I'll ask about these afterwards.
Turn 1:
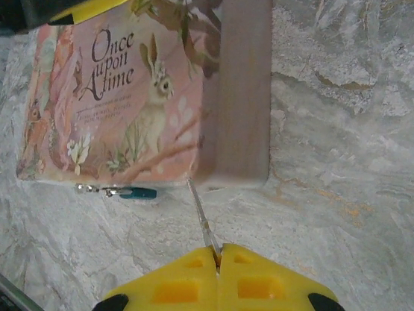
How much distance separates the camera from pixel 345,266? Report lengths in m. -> 0.175 m.
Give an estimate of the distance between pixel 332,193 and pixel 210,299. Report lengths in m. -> 0.147 m.
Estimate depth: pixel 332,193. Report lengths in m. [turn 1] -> 0.185 m.
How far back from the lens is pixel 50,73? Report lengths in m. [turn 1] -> 0.281 m.
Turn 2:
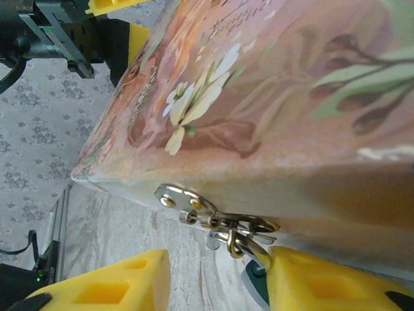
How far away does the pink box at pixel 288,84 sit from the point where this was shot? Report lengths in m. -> 0.053 m.
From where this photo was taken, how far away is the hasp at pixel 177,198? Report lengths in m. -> 0.081 m.
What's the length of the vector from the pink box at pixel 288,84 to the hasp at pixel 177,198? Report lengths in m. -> 0.044 m.
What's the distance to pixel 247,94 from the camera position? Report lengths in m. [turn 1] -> 0.191 m.
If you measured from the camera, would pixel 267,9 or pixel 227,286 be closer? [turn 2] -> Pixel 267,9.
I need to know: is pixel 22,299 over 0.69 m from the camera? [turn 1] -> No.
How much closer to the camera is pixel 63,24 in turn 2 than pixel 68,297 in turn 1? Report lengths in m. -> 0.183 m.
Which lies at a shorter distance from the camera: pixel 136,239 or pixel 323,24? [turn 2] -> Pixel 323,24.
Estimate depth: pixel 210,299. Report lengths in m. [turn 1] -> 0.062 m.
